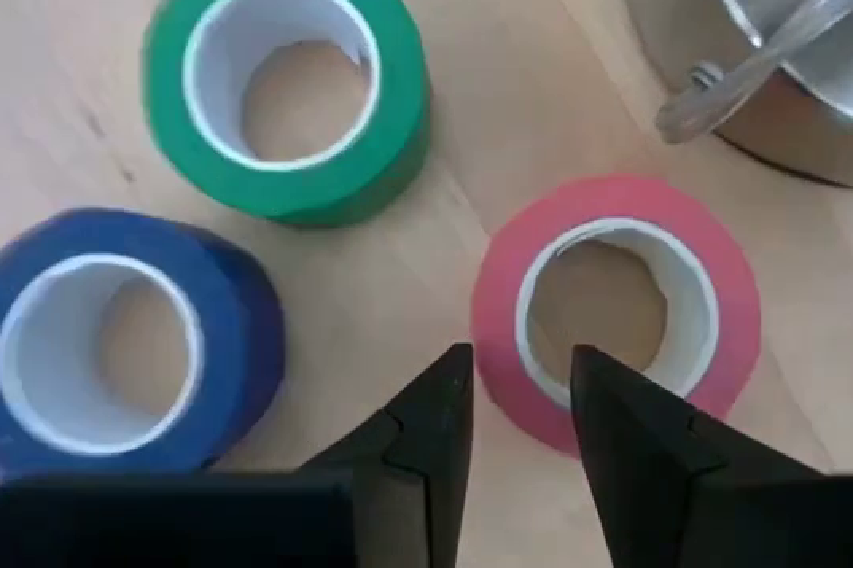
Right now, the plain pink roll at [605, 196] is 40 mm from the gripper tips.
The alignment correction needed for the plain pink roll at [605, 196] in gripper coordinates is 17 mm right and 34 mm up.
